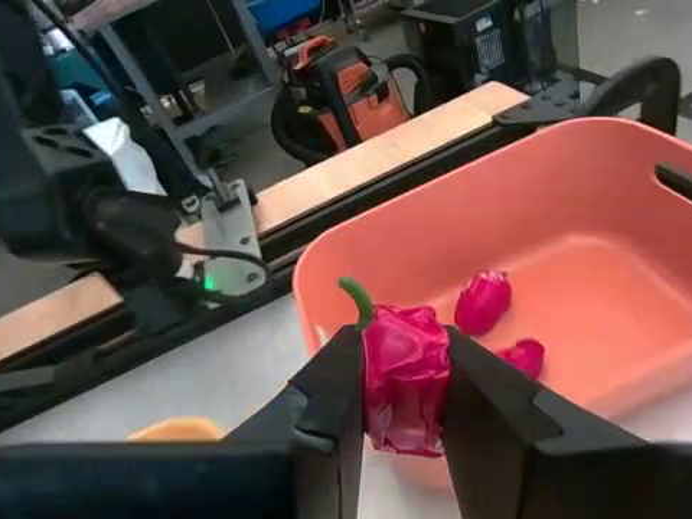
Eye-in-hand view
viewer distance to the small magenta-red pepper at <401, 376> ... 8.8 centimeters
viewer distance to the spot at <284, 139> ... 184.7 centimeters
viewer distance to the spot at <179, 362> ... 36.4 centimeters
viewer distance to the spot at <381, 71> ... 185.6 centimeters
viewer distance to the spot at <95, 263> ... 32.9 centimeters
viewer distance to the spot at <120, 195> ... 31.7 centimeters
